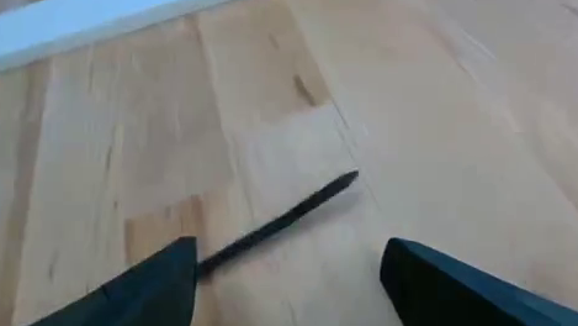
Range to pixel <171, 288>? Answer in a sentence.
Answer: From the viewpoint of this photo, pixel <171, 288> is 7.7 cm away.
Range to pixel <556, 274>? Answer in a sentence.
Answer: From the viewpoint of this photo, pixel <556, 274> is 10.1 cm away.
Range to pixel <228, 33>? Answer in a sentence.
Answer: From the viewpoint of this photo, pixel <228, 33> is 19.1 cm away.
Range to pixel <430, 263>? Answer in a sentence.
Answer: From the viewpoint of this photo, pixel <430, 263> is 8.7 cm away.
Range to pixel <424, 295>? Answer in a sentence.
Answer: From the viewpoint of this photo, pixel <424, 295> is 8.8 cm away.
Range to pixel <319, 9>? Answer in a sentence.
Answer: From the viewpoint of this photo, pixel <319, 9> is 18.5 cm away.
